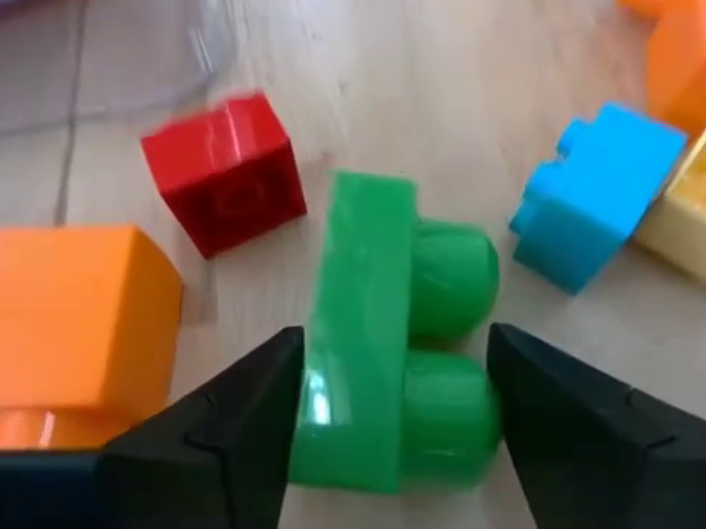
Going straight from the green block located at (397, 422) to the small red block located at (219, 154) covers 7.0 cm.
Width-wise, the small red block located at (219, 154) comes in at 3.0 cm.
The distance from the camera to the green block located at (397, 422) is 8.2 cm.
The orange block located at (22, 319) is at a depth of 9.6 cm.
